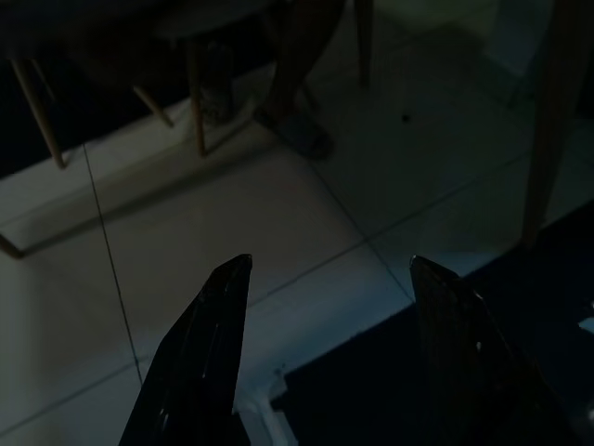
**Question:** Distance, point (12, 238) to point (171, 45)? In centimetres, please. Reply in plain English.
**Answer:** Going straight from point (12, 238) to point (171, 45) covers 68.0 cm.

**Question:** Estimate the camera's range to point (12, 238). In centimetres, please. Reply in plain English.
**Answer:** Measured from the camera, point (12, 238) is 102.8 cm away.

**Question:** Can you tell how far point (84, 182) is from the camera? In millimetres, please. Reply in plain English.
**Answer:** The range from the camera to point (84, 182) is 1115 mm.

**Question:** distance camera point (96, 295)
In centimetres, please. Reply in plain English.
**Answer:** Point (96, 295) has a depth from the camera of 90.6 cm.

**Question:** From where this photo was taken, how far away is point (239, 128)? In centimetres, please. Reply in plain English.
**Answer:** In camera coordinates, point (239, 128) has a depth of 116.0 cm.

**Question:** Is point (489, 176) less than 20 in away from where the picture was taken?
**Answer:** no

